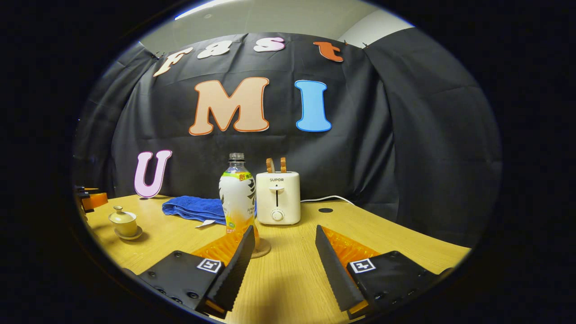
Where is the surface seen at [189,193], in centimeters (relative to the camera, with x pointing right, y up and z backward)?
(-49.0, -16.3, -58.4)

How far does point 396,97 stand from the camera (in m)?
0.48

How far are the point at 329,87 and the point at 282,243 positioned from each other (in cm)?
74.7

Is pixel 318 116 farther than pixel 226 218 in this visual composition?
Yes

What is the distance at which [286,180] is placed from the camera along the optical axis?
37.3 centimetres

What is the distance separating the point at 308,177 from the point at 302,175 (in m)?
0.03

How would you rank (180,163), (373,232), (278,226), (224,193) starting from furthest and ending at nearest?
(180,163) > (278,226) > (373,232) > (224,193)

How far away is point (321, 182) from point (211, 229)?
483mm

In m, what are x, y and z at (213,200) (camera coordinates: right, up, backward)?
(-0.297, -0.161, -0.502)

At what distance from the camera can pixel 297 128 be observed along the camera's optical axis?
60.2 centimetres

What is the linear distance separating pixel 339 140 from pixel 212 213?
0.60 metres

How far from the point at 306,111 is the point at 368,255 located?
2.053ft

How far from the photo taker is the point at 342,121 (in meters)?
0.61

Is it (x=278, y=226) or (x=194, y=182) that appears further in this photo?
(x=194, y=182)

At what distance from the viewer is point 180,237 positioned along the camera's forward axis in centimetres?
22.7

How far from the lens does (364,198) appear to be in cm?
61.1

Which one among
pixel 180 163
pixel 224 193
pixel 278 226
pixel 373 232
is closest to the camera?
pixel 224 193

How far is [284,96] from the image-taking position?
575 millimetres

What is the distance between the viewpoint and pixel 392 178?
54.7 centimetres

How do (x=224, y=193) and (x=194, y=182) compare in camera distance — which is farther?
(x=194, y=182)

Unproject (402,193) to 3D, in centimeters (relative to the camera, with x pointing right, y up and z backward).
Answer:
(52.9, -15.0, -49.1)

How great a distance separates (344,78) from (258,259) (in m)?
0.92

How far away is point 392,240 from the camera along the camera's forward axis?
0.694 feet
